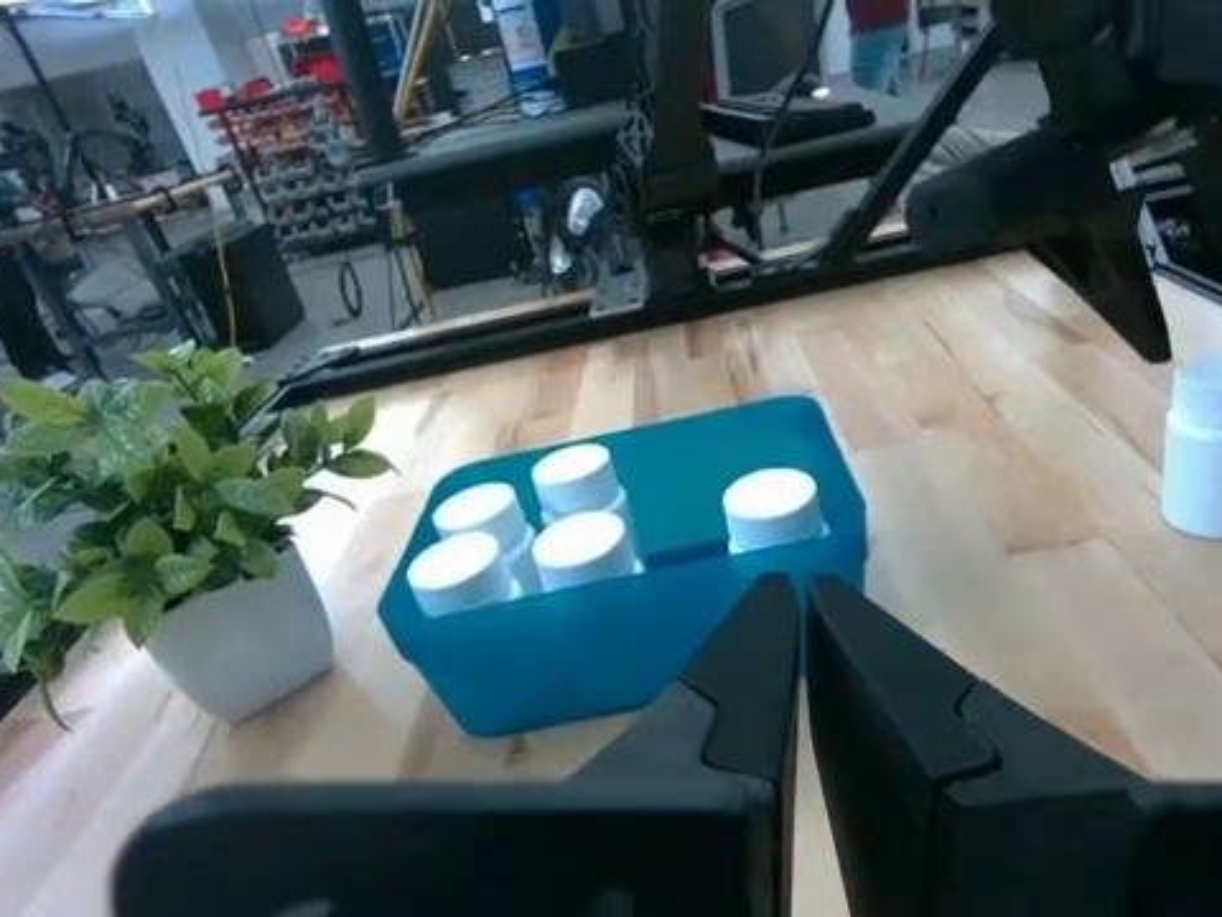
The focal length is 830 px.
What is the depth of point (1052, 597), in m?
0.336
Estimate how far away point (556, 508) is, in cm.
36.8
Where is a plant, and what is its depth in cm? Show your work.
Pixel: (176, 482)
Edge pixels: (84, 384), (182, 603)
Apparent span = √((182 - 84)² + (603 - 384)²) = 240 px
Physical span ≈ 9.5 cm
Depth = focal length · physical span / apparent span = 830 · 9.5 / 240 = 32.9 cm
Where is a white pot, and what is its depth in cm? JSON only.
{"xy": [240, 645], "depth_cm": 35.5}
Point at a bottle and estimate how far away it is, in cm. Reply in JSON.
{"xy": [1218, 421], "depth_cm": 33.0}
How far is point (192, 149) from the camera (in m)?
3.470
